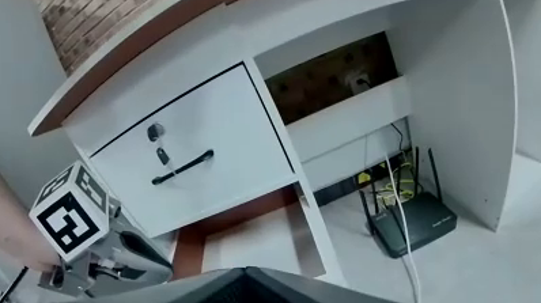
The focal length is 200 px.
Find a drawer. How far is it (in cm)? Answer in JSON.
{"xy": [220, 118], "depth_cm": 27.5}
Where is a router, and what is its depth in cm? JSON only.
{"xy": [430, 216], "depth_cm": 52.2}
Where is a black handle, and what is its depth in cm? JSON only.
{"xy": [210, 154], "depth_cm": 28.5}
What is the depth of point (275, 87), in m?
0.755
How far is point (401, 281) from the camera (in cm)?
45.9
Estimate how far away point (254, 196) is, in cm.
32.2
